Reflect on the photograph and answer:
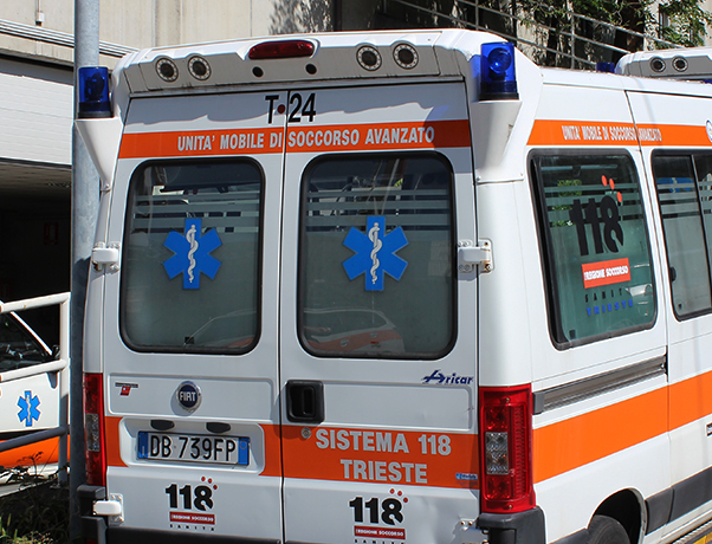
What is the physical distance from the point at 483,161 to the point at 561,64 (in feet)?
56.4

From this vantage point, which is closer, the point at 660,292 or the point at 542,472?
the point at 542,472

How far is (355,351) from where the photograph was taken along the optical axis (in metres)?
4.99

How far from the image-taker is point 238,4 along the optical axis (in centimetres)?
1763

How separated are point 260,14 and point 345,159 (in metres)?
13.4

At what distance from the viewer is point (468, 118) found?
15.9 feet

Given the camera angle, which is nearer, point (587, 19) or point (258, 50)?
point (258, 50)

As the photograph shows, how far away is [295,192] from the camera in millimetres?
5145

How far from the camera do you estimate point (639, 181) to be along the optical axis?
19.1ft

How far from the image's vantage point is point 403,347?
490 cm

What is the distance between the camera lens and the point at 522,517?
4.72 m

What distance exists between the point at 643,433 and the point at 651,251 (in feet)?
2.76

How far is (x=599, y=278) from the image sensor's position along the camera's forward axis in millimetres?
5340

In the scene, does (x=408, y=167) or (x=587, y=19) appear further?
(x=587, y=19)

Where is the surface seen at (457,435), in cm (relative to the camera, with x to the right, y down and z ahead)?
(38, 62, 478)

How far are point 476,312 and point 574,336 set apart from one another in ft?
1.90

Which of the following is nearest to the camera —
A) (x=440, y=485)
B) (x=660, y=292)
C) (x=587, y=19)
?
(x=440, y=485)

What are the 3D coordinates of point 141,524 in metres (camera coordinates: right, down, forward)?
(-0.91, 1.07, 5.39)

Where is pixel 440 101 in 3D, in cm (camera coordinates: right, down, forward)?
(33, -66, 491)

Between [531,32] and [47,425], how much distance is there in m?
15.8

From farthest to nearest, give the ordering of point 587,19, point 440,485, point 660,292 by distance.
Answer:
point 587,19, point 660,292, point 440,485

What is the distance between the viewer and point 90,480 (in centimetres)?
556

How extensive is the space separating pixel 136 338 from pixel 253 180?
858mm
